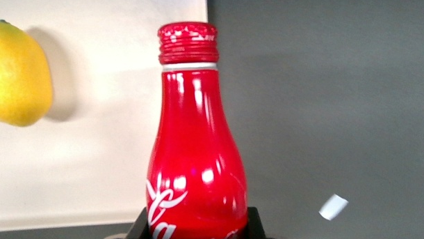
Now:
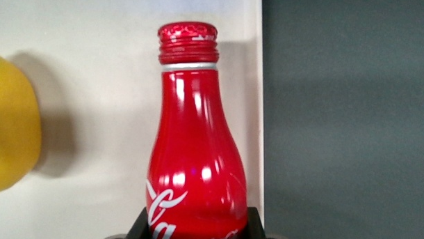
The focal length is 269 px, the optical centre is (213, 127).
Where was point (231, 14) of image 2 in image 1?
out of view
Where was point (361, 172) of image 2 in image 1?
[282, 113]
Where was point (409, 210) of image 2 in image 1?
[316, 140]
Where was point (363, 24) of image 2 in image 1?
[279, 7]
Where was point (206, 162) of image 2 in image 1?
moved
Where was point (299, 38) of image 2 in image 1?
[234, 17]
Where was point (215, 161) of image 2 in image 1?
moved
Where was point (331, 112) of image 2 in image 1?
[259, 70]
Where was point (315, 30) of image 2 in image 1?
[245, 11]
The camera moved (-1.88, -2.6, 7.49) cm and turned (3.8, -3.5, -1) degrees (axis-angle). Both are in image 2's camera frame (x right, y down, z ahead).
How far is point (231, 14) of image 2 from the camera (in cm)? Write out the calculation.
Same point in image 1: out of view, so can't triangulate
Estimated depth ≈ 16.5 cm
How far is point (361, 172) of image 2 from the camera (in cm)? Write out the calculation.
Same point in image 1: (282, 113)
Lens distortion: small
With the camera's turn undone = (282, 113) rotated by (-3.8, 3.5, 1) degrees = (300, 132)
Parallax in x = 300 − 361 = -61 px
Pixels from centre = 300 − 213 = 87 px
Depth = (focal length × move right − pixels from centre × move ahead) ÷ parallax = (269 × (-1.88) − 87 × 7.49) ÷ (-61) = (-505.72 − 651.63) ÷ (-61) = -1157.35 ÷ (-61) = 19.0 cm
